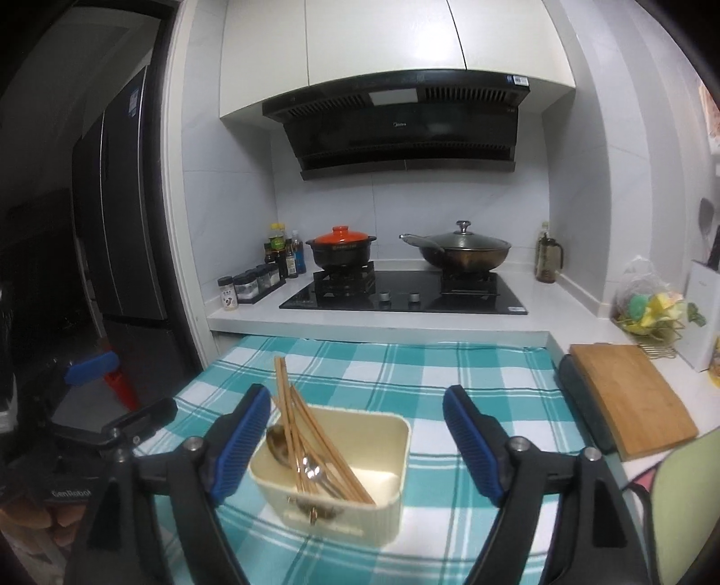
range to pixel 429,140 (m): 0.843
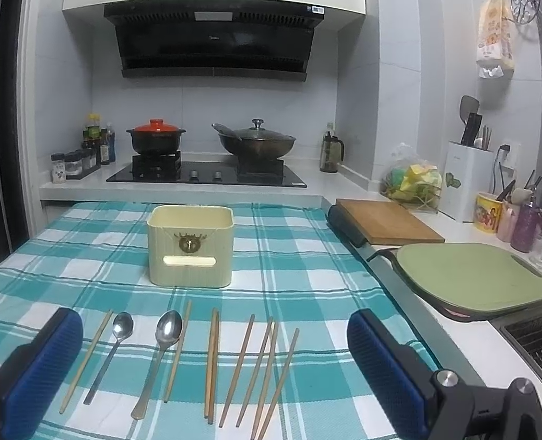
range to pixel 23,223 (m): 0.907
